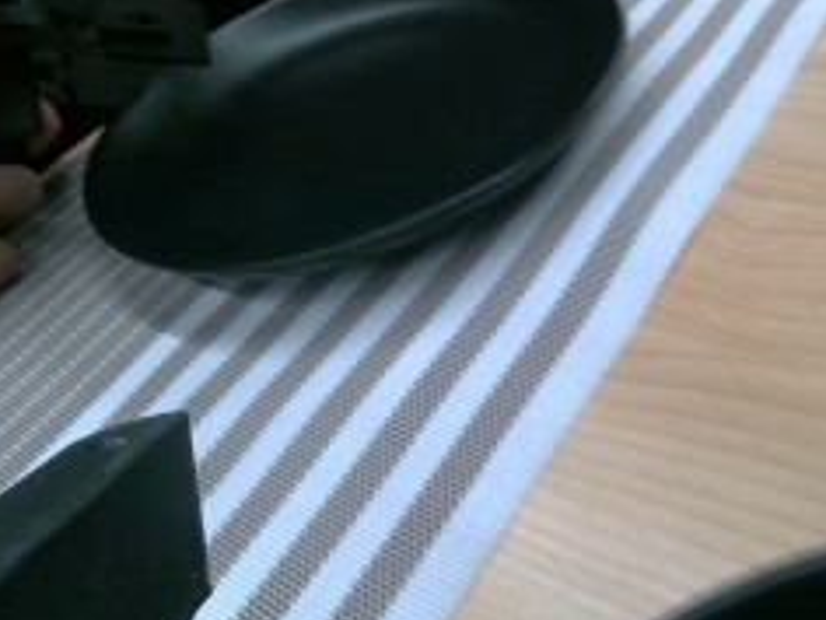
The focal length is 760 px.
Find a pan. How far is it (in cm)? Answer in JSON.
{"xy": [390, 99], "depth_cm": 31.4}
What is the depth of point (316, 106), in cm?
32.5
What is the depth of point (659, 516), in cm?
17.5
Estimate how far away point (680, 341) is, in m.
0.21
